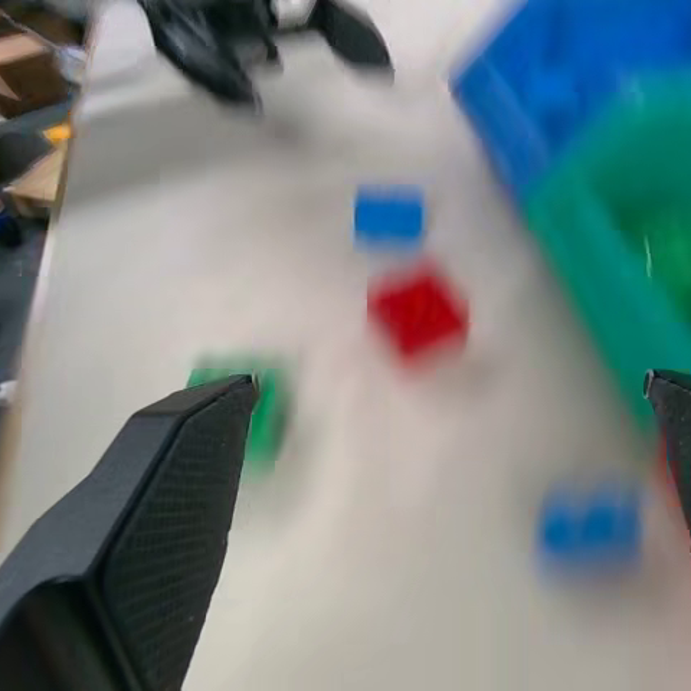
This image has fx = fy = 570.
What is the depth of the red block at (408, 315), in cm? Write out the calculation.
Actual size ≈ 3.6 cm
Edge pixels: (379, 326), (459, 299)
Size in the image = sqrt((459 - 379)^2 + (326 - 299)^2) = 84 px
Distance from the camera = focal length * actual size / size in the image = 570 * 3.6 / 84 = 24.4 cm
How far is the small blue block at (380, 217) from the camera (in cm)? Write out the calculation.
Actual size ≈ 3.6 cm
Edge pixels: (354, 217), (422, 217)
Size in the image = 422 - 354 = 68 px
Distance from the camera = focal length * actual size / size in the image = 570 * 3.6 / 68 = 30.2 cm
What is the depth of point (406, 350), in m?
0.239
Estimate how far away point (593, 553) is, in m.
0.184
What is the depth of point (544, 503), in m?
0.200
